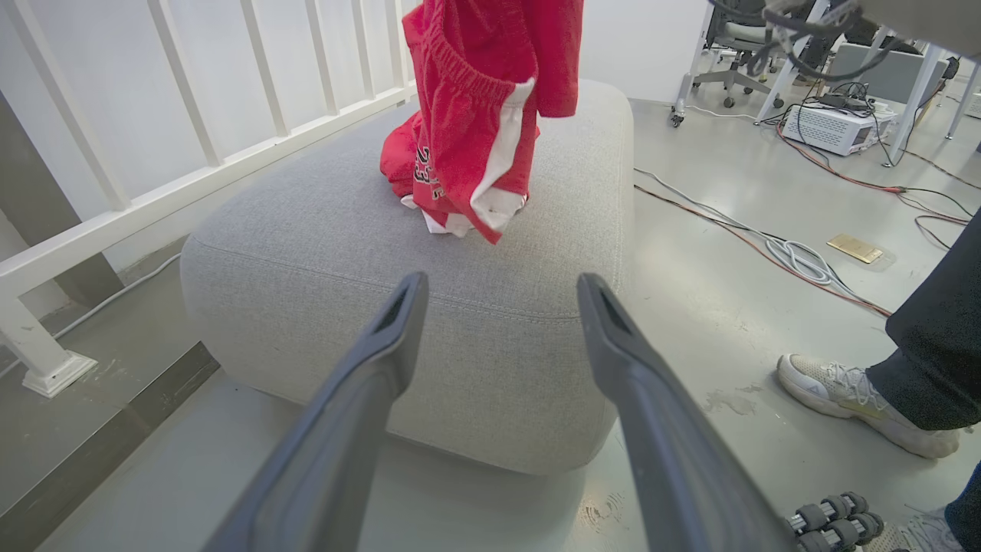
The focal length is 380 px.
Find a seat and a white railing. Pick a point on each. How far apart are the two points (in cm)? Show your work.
Seat: pixel (344, 230), depth ≈ 39.9 cm
White railing: pixel (152, 207), depth ≈ 60.8 cm
Offset in the image plane ≈ 41.4 cm
Depth offset = 60.8 − 39.9 = 20.9 cm
Total distance = √(offset in the image plane² + depth offset²) = √(41.4² + 20.9²) = 46.4 cm
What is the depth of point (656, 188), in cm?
133.6
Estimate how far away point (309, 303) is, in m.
0.375
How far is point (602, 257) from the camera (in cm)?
39.3
